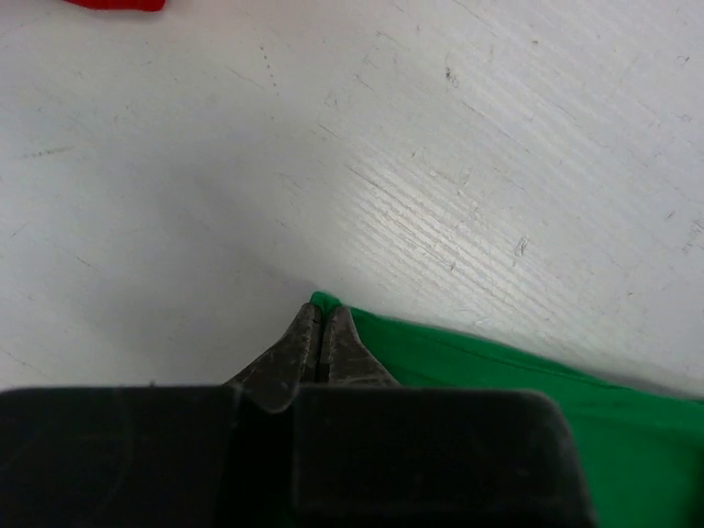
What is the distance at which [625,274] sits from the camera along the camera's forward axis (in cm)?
15.8

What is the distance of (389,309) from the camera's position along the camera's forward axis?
0.154 metres

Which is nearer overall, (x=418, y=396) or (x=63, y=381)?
(x=418, y=396)

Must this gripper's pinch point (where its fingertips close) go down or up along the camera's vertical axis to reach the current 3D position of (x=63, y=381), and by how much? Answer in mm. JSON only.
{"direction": "down", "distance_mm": 23}

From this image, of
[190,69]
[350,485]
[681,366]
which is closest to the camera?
[350,485]

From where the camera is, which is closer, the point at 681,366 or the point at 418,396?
the point at 418,396

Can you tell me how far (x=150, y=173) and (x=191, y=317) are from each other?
0.051 metres

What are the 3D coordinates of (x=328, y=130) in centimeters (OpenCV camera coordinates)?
(-0.5, -4.6, 14.4)

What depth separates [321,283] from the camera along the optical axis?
0.498 ft

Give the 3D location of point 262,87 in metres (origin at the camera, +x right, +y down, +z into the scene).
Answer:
(-0.027, -0.059, 0.141)

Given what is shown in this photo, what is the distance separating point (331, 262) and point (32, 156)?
104 mm

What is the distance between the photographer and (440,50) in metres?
0.143

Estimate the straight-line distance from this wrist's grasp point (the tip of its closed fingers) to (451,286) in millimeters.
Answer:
45

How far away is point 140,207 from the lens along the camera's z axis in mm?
144

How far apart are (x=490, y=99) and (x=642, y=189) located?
2.57 inches

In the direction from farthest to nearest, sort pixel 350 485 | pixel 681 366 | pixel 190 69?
pixel 681 366 → pixel 190 69 → pixel 350 485

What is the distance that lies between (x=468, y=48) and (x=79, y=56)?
0.126 meters

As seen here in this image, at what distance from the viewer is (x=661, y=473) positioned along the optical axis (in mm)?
168

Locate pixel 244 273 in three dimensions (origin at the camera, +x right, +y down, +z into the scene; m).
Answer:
(-0.034, 0.002, 0.150)

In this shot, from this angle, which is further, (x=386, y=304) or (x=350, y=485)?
(x=386, y=304)

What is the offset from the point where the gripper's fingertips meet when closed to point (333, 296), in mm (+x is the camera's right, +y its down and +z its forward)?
(2, -7, 3)

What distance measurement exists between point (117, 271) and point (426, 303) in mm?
108

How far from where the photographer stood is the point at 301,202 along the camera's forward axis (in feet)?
0.483

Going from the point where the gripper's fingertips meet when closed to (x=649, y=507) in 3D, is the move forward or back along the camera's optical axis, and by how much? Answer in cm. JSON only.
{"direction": "forward", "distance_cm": 2.1}

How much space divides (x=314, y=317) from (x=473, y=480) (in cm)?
10.0

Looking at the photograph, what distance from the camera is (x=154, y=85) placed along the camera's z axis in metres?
0.139

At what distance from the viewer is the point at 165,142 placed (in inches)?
5.58
